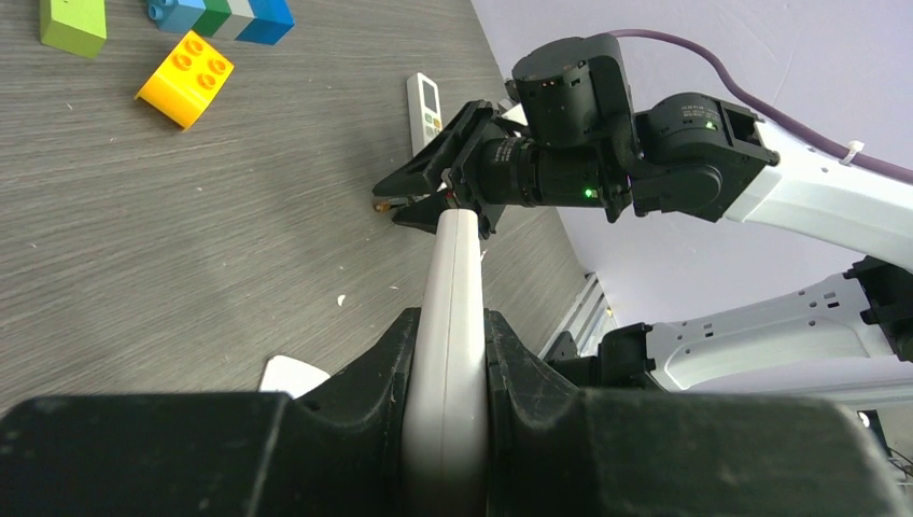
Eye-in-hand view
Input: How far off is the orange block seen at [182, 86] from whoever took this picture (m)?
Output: 0.281 metres
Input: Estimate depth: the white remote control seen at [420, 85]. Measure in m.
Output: 0.535 metres
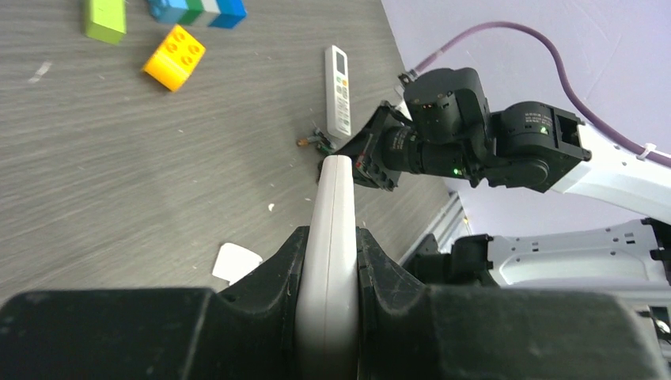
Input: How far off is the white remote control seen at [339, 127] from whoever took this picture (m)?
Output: 0.520 metres
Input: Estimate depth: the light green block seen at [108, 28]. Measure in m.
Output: 0.290 metres
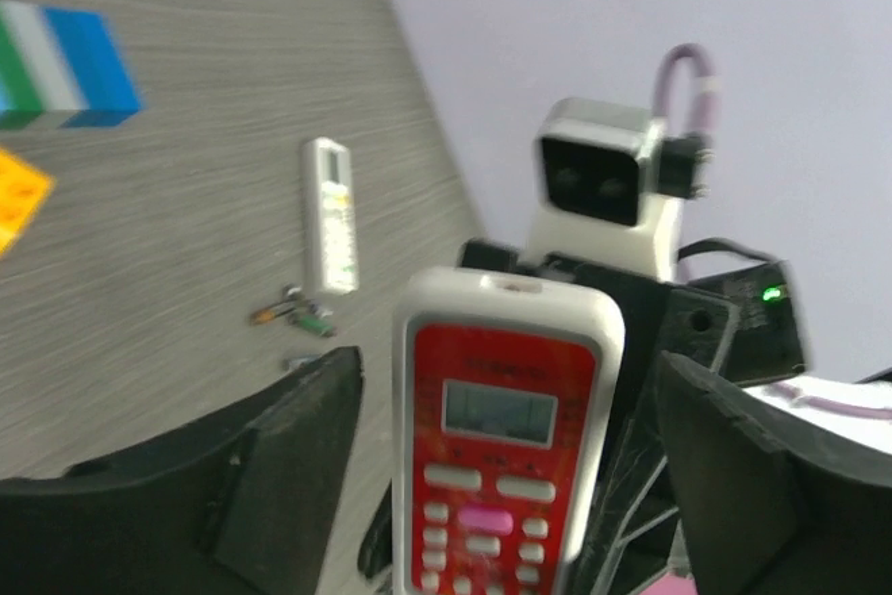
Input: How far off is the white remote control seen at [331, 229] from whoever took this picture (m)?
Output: 0.536 metres
